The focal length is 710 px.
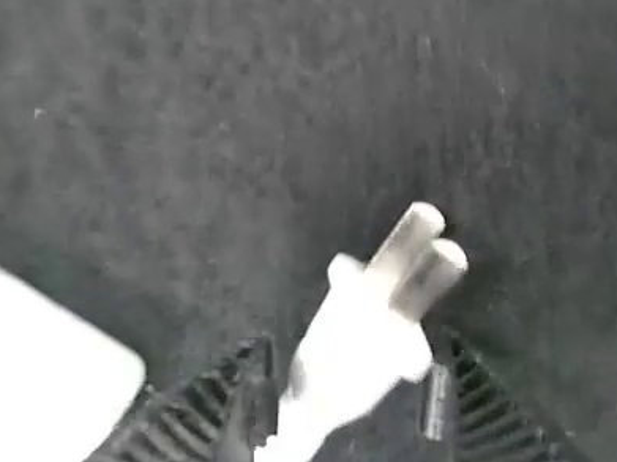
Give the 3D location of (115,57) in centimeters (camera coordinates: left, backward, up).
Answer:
(3.1, -11.6, 2.7)

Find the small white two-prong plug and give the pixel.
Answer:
(362, 339)

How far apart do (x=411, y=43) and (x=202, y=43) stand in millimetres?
32

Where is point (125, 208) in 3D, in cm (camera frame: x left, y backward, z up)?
(3.1, -12.4, 0.4)

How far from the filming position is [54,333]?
125 millimetres

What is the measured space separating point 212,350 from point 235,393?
20mm

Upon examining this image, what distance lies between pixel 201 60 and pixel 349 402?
0.06 meters

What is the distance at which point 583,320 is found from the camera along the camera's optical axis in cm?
11.8

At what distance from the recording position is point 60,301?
0.13 m

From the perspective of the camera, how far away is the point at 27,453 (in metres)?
0.12

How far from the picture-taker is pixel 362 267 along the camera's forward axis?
0.12 m

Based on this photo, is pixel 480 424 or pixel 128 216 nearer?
pixel 480 424

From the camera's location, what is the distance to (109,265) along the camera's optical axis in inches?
5.01

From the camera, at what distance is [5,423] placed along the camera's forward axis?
12.0 cm

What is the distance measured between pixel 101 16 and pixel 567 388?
0.10 m

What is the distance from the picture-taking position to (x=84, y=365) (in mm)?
124
